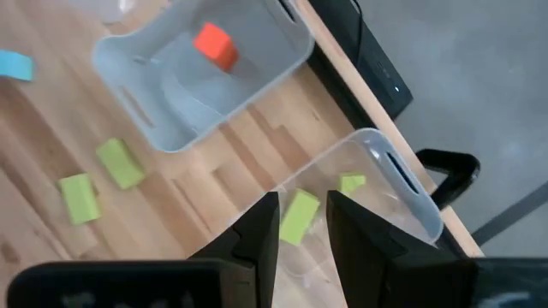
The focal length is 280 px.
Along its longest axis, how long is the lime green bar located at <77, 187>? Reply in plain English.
It's 6.1 cm long.
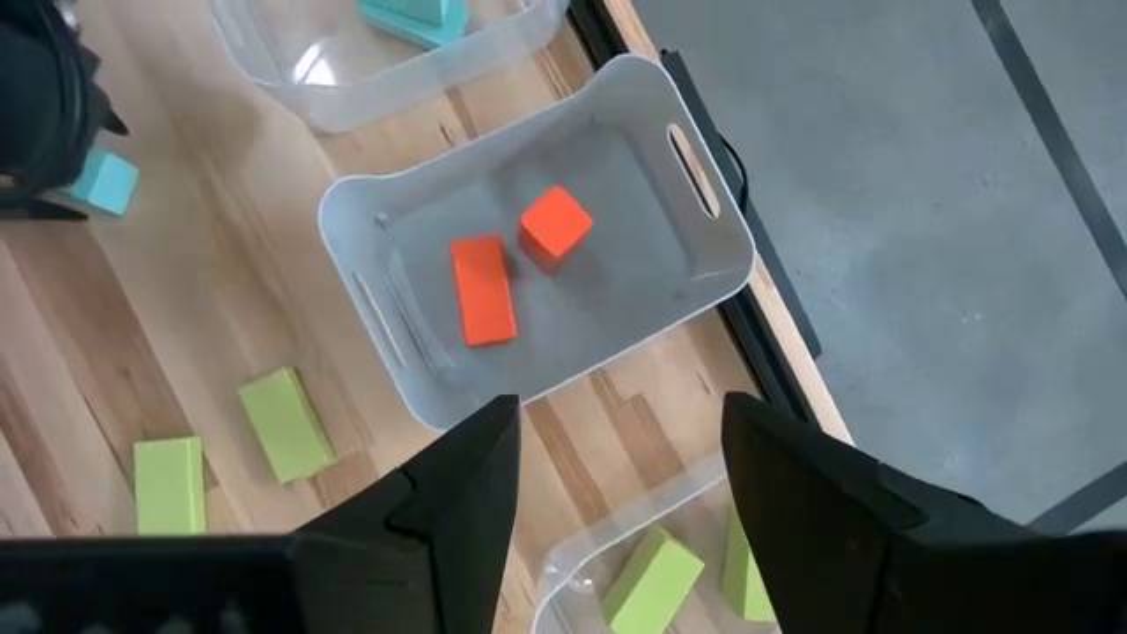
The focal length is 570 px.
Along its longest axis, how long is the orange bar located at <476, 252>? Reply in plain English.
It's 6.3 cm long.
